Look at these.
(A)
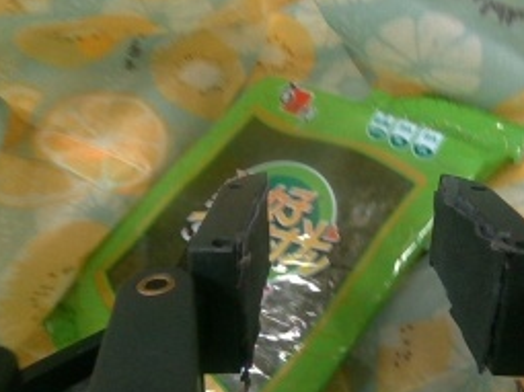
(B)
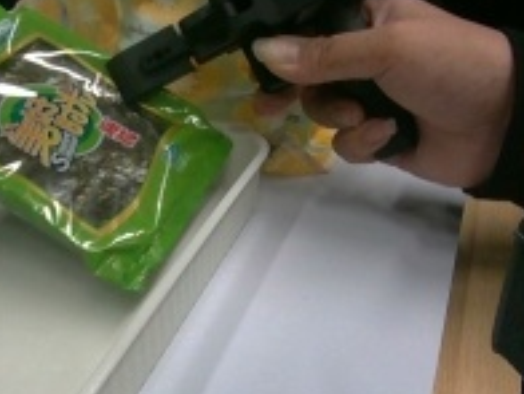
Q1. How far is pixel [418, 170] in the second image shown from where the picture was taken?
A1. Depth: 30.0cm.

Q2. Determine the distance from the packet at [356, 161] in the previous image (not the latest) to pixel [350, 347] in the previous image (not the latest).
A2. 6.5cm

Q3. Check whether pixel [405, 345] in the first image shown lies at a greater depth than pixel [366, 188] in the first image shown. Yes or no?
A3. No

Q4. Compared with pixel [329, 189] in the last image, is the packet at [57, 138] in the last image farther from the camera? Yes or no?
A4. No

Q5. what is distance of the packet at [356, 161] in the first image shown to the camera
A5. Close to 15.9cm.

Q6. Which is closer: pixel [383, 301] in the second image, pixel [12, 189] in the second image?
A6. Pixel [12, 189] in the second image is the nearer one.

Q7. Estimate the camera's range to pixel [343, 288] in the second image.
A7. 27.9cm from the camera.

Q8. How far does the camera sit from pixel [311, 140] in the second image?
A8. Pixel [311, 140] in the second image sits about 36.7cm away.

